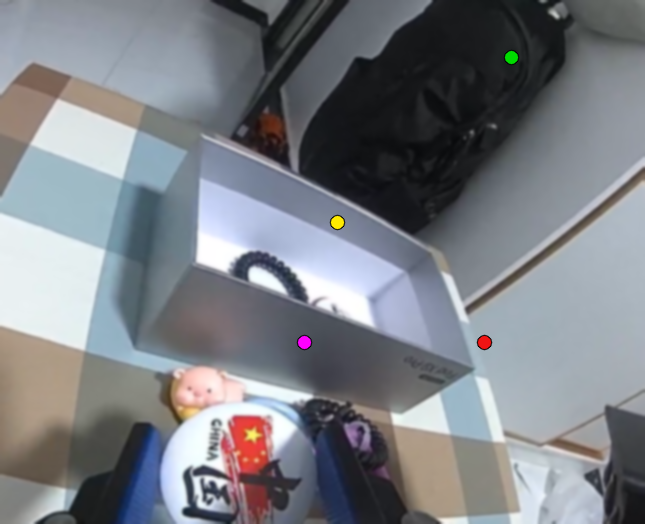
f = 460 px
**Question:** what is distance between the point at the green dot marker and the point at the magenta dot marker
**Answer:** approximately 47.3 cm

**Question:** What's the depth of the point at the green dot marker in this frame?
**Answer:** approximately 48.5 cm

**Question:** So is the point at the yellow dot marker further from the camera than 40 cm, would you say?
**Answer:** no

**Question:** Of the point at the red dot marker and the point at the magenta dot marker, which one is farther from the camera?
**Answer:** the point at the red dot marker

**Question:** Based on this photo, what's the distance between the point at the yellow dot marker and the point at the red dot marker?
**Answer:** approximately 47.8 cm

